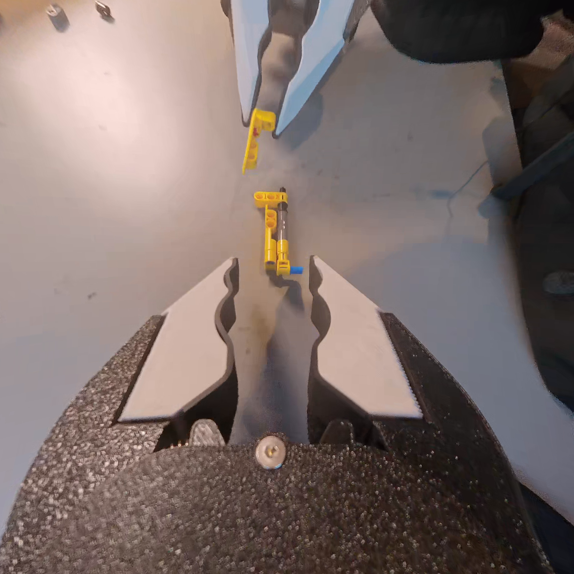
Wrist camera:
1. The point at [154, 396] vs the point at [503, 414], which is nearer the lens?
the point at [154, 396]
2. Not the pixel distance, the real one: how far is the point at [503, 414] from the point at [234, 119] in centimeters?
roughly 28.5cm
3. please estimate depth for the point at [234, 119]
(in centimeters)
roughly 20.8cm
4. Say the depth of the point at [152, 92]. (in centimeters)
roughly 20.3cm
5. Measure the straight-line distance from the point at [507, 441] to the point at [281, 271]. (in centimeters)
roughly 17.7cm
